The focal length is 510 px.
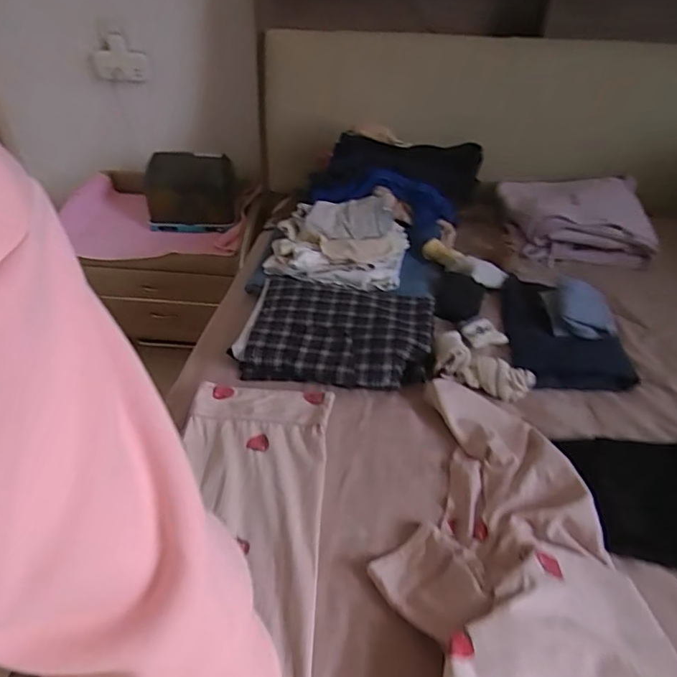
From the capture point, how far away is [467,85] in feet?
4.196

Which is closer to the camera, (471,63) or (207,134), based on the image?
(471,63)

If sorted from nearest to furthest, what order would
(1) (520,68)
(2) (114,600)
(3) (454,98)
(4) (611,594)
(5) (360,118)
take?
(2) (114,600) < (4) (611,594) < (1) (520,68) < (3) (454,98) < (5) (360,118)

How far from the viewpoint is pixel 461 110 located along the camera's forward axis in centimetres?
137.0

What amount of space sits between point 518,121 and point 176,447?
1349 millimetres

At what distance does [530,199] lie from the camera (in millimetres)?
1110

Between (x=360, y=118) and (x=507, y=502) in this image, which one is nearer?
(x=507, y=502)

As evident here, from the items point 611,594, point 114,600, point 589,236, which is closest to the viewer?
point 114,600

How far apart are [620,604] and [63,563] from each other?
1.697 ft

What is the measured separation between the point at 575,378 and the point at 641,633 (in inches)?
14.50

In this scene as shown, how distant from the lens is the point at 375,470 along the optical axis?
65.0 cm

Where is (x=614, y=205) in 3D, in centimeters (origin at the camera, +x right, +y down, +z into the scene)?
(52.0, -25.0, 95.1)

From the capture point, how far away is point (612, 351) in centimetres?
79.0

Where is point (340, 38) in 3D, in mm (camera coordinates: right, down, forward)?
(5, -777, 1309)

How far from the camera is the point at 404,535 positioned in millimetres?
578

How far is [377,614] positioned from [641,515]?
13.14 inches

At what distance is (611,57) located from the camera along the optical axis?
1018mm

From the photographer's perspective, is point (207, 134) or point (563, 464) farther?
point (207, 134)

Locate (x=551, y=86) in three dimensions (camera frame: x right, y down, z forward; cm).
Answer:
(48.7, -57.6, 115.5)

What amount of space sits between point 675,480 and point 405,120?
3.929 feet

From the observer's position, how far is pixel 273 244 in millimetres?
981

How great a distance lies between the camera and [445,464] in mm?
659

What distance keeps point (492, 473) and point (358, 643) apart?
10.07 inches
